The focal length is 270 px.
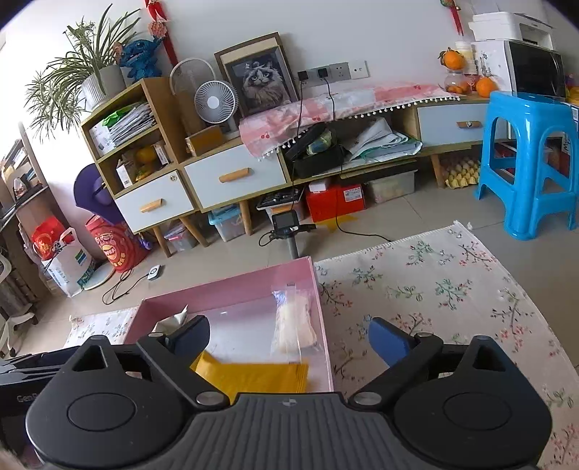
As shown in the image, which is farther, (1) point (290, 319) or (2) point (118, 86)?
(2) point (118, 86)

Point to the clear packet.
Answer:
(293, 322)

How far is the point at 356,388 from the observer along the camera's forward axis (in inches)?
8.58

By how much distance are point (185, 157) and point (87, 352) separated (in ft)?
3.577

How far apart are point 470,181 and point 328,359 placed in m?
1.176

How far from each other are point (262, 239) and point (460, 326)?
964 millimetres

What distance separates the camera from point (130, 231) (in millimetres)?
1276

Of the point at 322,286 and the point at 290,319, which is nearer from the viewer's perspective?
the point at 290,319

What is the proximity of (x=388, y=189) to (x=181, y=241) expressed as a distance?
0.970m

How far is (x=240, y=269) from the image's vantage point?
3.330 feet

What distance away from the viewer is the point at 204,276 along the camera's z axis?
1.047 m

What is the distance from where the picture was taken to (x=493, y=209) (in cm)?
82.8

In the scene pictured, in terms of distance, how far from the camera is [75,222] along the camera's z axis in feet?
4.529

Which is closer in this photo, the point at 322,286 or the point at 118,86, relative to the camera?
the point at 322,286

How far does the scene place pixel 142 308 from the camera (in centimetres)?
34.1

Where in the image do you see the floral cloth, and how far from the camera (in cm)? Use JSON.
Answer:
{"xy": [434, 289], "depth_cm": 27.8}

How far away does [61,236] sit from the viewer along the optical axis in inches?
46.26

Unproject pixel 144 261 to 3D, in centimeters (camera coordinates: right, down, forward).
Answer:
(-80.0, 3.3, 131.9)

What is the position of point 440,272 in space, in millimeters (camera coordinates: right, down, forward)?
(184, 20, 294)
